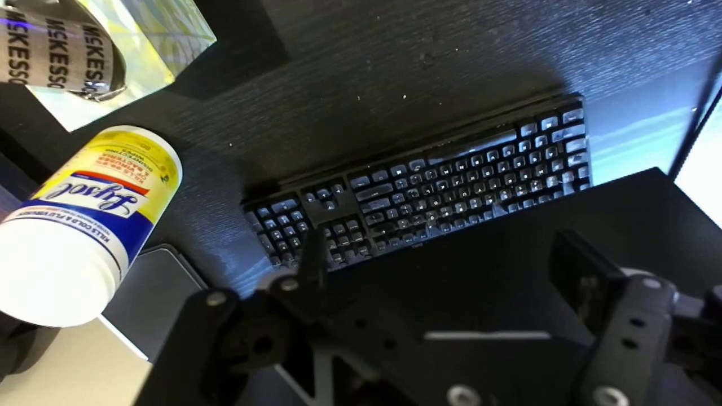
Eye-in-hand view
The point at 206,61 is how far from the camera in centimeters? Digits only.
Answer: 42.2
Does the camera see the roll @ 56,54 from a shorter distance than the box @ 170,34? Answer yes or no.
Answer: Yes.
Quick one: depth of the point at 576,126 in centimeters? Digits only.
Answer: 44.3
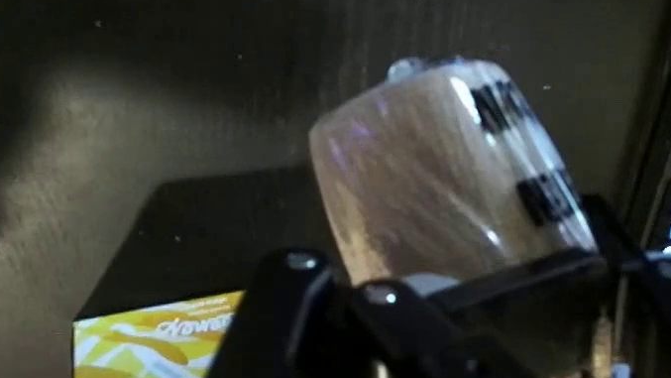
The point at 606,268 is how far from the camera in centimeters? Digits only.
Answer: 12.7
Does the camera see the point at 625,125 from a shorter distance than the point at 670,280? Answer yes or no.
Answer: No.
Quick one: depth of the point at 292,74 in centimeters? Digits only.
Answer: 30.5
